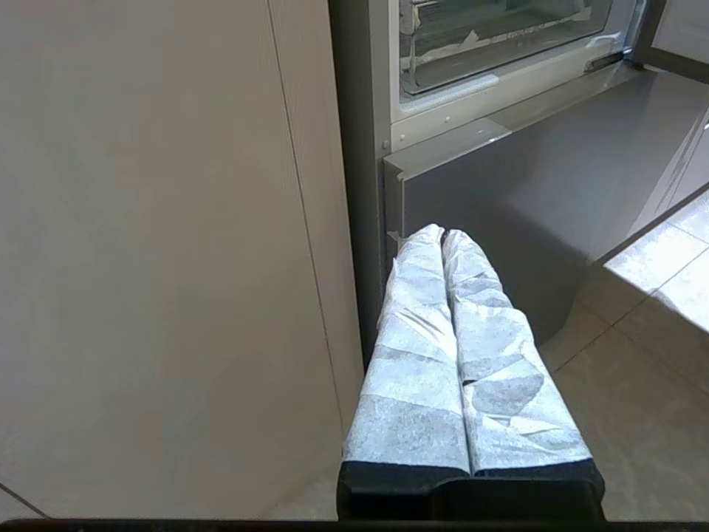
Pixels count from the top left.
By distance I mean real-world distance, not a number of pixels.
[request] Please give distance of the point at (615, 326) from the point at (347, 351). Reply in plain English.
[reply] Around 91.6 cm, point to point.
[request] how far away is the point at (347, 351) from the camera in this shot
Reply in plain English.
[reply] Its depth is about 90.9 cm.
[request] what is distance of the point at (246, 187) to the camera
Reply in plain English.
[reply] The point at (246, 187) sits about 57.4 cm away.
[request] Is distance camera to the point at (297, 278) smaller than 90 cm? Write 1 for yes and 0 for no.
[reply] 1
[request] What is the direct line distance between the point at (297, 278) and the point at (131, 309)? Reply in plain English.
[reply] The distance is about 22.1 cm.
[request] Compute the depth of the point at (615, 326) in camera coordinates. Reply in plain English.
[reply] The camera is 137.4 cm from the point at (615, 326).
